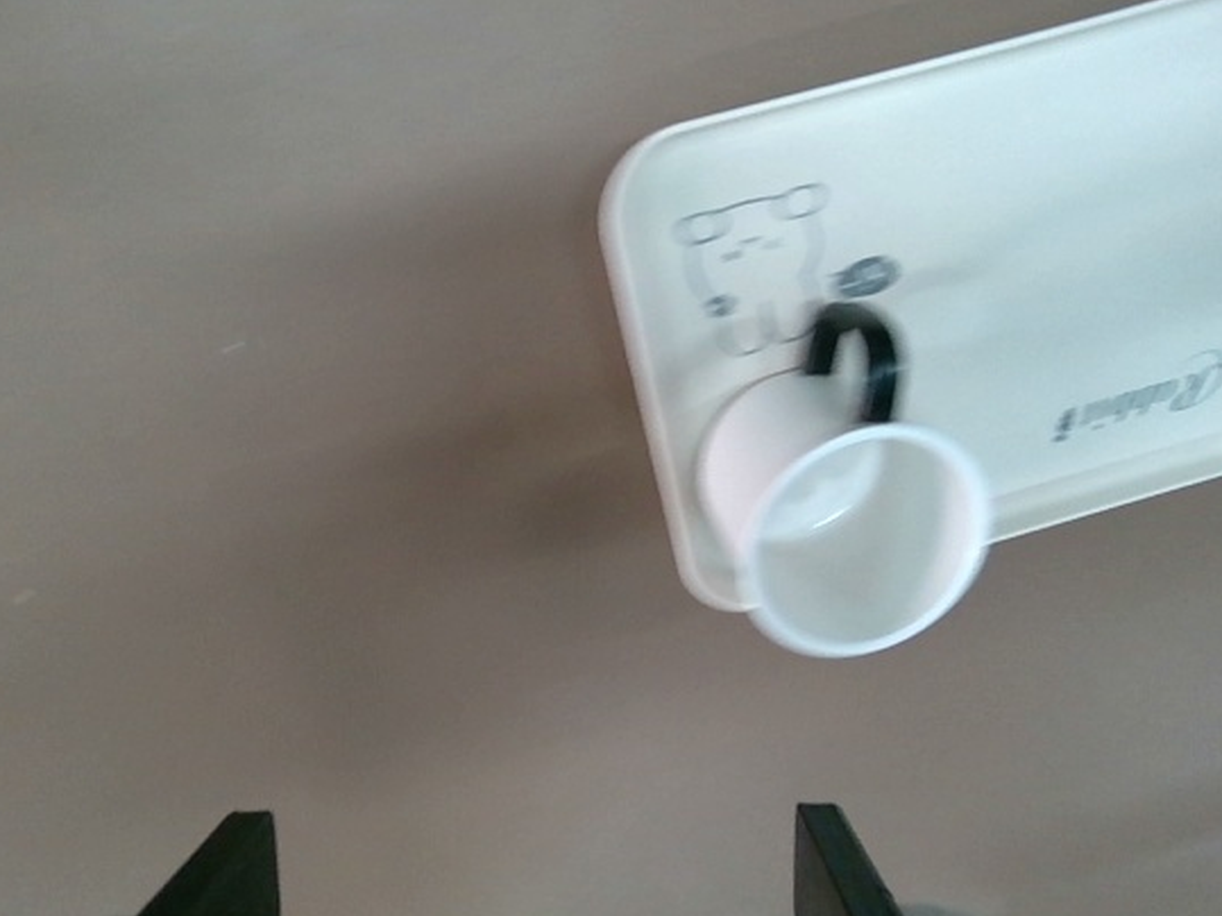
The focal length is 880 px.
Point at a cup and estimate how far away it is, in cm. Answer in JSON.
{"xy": [849, 518], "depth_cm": 41.3}
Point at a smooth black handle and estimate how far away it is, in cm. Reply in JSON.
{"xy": [844, 316], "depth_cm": 32.9}
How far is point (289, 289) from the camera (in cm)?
33.7
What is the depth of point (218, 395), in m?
0.350
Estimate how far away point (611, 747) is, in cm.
45.3
